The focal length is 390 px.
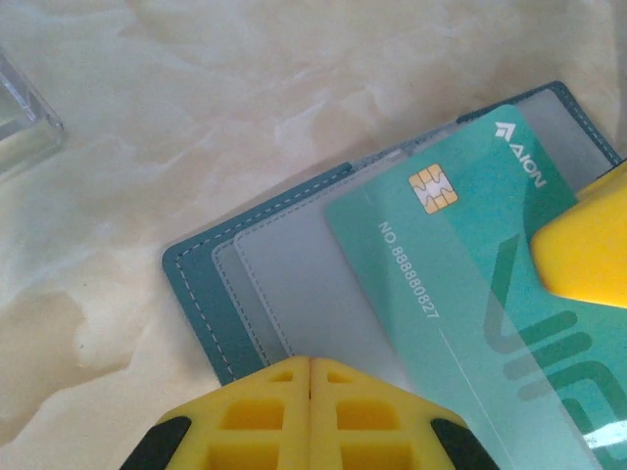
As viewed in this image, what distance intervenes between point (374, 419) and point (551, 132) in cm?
10.3

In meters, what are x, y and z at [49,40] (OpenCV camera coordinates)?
(-0.075, -0.057, 0.110)

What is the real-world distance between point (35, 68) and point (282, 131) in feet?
0.23

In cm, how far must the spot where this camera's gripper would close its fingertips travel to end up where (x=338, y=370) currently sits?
1.4

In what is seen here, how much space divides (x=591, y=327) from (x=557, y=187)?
0.105ft

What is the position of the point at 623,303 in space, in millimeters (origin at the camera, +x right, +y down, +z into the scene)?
(62, 13, 74)

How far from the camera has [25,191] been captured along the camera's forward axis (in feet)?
0.32

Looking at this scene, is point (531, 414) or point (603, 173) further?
point (603, 173)

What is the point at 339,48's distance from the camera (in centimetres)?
13.3

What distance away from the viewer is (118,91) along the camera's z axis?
0.363 feet

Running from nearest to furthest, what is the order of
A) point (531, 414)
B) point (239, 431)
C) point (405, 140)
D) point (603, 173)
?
point (239, 431) → point (531, 414) → point (603, 173) → point (405, 140)

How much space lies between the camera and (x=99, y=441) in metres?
0.09

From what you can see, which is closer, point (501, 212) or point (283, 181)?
point (501, 212)

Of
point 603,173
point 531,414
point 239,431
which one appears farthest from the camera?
point 603,173

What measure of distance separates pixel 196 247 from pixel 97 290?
0.03 meters

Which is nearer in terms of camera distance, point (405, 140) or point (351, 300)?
point (351, 300)

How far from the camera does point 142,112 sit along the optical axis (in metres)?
0.11

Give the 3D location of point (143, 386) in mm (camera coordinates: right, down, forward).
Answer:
(-39, 35, 92)

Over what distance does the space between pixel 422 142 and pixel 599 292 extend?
6.8cm

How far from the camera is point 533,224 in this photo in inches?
3.50

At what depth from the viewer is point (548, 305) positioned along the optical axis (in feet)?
0.28

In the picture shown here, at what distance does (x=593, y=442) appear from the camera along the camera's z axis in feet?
0.27

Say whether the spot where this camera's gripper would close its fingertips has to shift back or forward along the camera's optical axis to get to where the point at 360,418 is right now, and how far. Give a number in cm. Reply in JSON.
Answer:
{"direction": "back", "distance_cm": 2.1}

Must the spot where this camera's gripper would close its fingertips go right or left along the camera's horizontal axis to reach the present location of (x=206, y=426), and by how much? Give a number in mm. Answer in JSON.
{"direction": "left", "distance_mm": 17}

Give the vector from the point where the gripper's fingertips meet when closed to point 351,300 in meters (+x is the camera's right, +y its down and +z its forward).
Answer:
(0.010, -0.019, 0.002)

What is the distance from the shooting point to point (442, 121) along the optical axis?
0.13 m
